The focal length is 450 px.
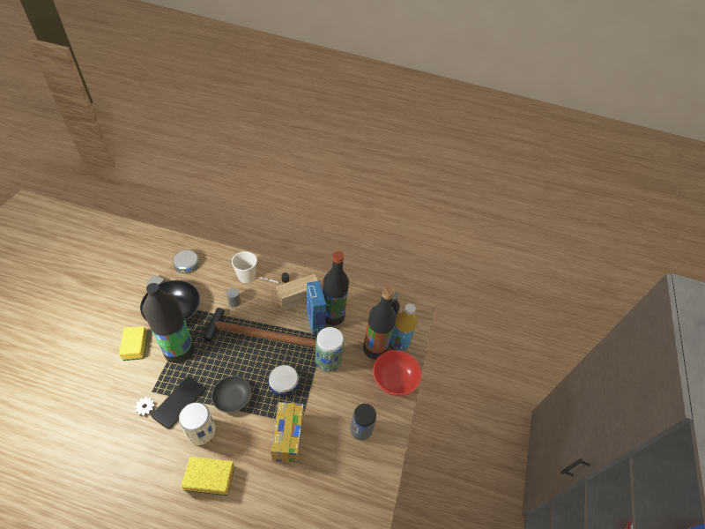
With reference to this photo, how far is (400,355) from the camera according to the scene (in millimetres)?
1364

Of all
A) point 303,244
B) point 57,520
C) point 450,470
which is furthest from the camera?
point 303,244

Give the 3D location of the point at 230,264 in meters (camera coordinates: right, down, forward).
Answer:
(-0.427, 0.002, 1.581)

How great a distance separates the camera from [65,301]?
1434 millimetres

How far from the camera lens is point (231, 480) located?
1.135 meters

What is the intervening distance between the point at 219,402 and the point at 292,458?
263mm

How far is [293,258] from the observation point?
2.462 meters

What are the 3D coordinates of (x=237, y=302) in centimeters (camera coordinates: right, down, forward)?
(-37.2, 12.4, 146.0)

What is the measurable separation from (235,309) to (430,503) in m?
1.062

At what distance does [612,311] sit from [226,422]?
209.7 cm

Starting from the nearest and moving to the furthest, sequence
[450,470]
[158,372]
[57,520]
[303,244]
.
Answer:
1. [57,520]
2. [158,372]
3. [450,470]
4. [303,244]

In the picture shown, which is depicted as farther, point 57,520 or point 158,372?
point 158,372

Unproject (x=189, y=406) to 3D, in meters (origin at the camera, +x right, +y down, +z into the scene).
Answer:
(-0.410, 0.357, 1.140)

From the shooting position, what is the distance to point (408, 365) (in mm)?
1362

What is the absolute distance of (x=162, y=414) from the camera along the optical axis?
4.004 ft

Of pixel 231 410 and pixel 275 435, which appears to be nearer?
pixel 275 435

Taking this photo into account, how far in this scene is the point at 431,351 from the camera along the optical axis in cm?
216.2

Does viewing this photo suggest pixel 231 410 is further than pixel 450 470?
No

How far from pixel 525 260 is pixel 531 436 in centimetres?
104.8

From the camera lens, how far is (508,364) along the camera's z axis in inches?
84.62

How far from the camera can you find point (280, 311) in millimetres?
1474

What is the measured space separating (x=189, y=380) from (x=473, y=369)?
52.46 inches

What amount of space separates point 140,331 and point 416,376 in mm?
829
